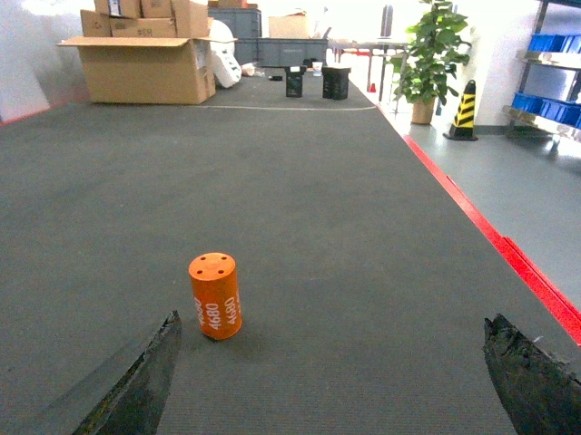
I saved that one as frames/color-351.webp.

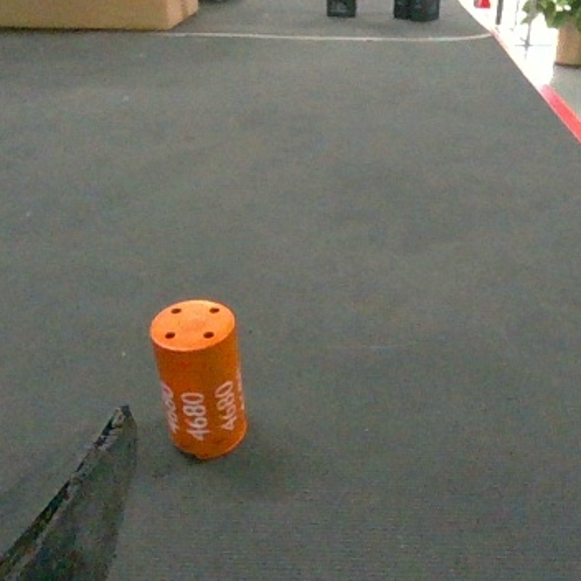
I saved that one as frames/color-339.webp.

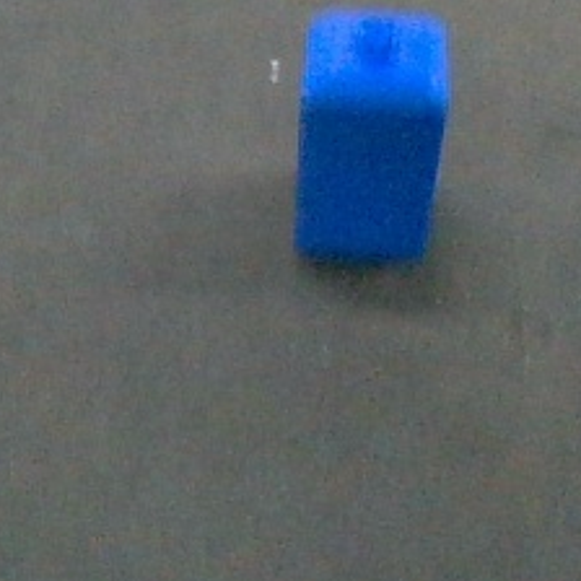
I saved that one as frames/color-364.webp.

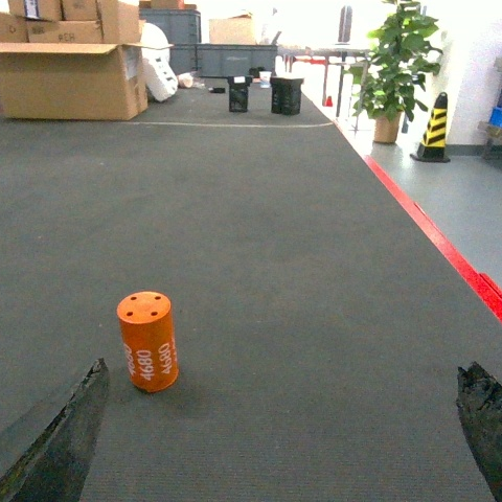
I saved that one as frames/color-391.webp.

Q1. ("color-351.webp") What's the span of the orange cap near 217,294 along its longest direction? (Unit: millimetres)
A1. 89

